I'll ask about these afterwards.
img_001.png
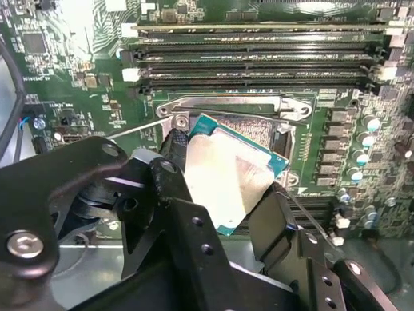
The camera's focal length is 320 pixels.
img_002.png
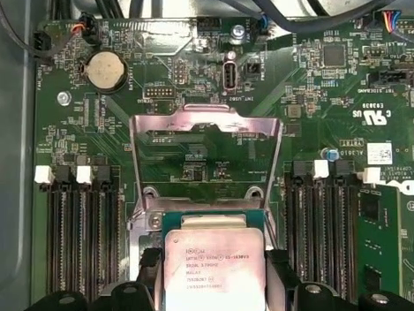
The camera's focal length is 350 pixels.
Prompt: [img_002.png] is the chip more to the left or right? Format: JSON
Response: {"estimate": "right"}

